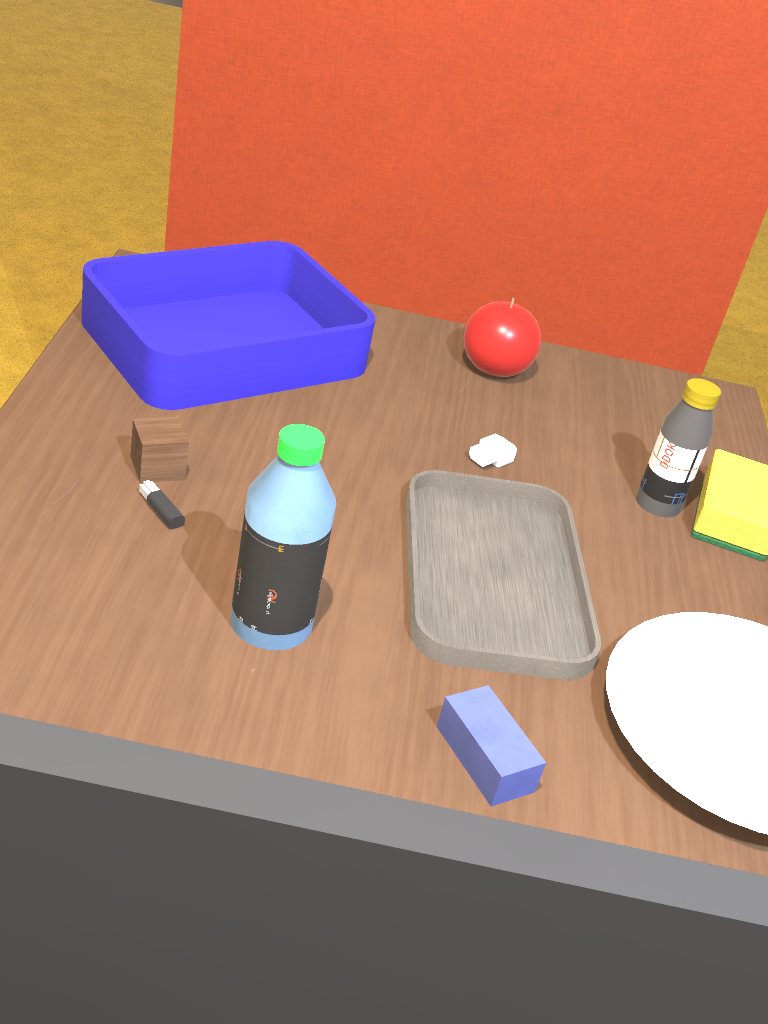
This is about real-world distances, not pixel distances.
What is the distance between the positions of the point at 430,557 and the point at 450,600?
52mm

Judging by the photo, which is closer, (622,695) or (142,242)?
(622,695)

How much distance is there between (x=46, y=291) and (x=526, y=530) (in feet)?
7.607

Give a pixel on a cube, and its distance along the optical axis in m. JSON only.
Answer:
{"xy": [159, 449], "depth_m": 0.963}

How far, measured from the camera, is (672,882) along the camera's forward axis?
0.382 meters

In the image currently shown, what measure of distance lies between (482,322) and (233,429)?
29.0cm

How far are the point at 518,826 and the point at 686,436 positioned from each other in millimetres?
694

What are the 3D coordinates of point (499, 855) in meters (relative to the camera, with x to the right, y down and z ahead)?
(0.037, 0.110, 0.378)

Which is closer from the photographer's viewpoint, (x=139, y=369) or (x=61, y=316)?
(x=139, y=369)

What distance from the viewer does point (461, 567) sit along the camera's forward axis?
0.960 m

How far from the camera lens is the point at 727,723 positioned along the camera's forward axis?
0.868 m

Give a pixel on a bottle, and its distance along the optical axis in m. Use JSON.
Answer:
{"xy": [284, 544], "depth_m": 0.791}

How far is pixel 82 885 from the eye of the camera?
40.4 cm

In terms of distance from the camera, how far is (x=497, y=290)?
1.568 m

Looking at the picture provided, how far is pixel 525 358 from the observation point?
1.194 metres

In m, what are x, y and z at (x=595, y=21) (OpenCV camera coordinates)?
(0.243, -0.565, 1.360)

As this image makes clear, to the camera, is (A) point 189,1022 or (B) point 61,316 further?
(B) point 61,316

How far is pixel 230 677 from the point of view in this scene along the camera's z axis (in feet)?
2.692

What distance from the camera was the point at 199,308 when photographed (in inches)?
48.20
